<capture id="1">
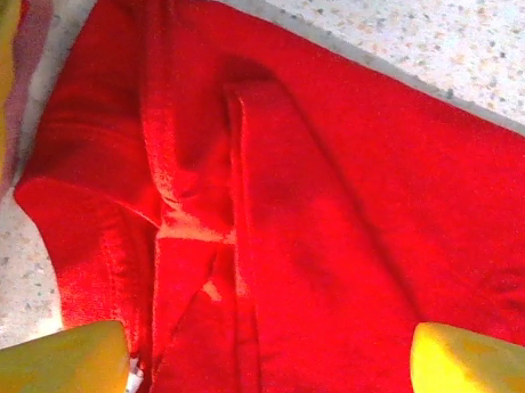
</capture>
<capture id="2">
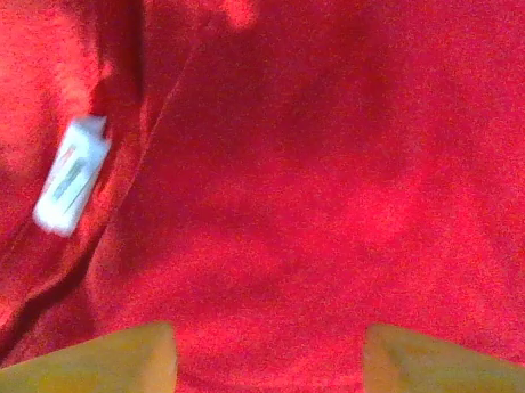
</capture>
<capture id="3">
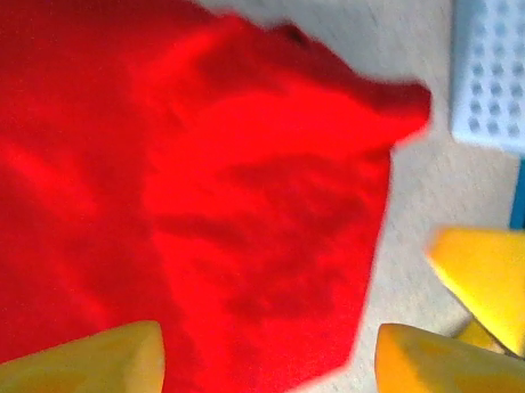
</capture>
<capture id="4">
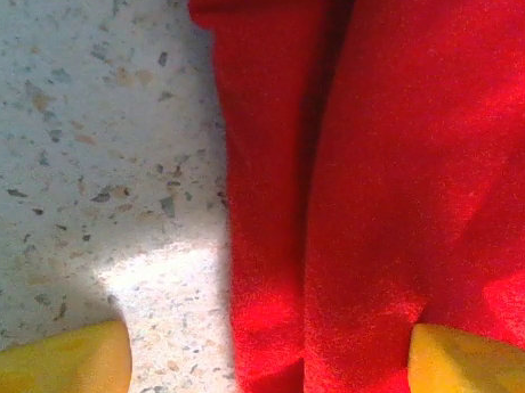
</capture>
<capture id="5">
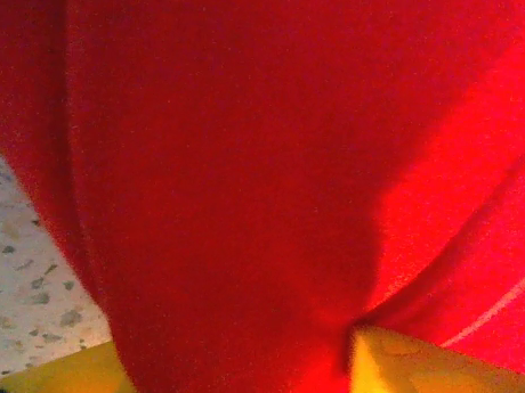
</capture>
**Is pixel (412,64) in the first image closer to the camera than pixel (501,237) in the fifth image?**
no

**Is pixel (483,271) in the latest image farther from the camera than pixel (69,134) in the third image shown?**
no

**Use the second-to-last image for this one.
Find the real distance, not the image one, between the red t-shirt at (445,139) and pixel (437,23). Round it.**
about 2 cm

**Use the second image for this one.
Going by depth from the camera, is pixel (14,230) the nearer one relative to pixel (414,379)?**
no

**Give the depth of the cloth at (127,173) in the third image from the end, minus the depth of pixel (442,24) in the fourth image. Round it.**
11 cm

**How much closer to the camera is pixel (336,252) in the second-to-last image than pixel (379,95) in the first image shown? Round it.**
10 cm

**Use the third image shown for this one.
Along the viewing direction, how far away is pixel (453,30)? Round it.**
about 35 cm

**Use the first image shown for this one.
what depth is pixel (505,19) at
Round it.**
about 19 cm

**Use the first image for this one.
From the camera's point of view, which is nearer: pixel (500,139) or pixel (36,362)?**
pixel (36,362)

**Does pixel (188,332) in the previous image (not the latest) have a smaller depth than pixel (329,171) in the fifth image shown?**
no

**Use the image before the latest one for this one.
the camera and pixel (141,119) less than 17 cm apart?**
yes

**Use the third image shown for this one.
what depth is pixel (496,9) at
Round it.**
about 32 cm

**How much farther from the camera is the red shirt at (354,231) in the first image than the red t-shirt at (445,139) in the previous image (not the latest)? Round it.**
11 cm

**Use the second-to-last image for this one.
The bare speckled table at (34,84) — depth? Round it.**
about 7 cm

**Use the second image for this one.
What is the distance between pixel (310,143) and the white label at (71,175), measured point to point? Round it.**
about 6 cm

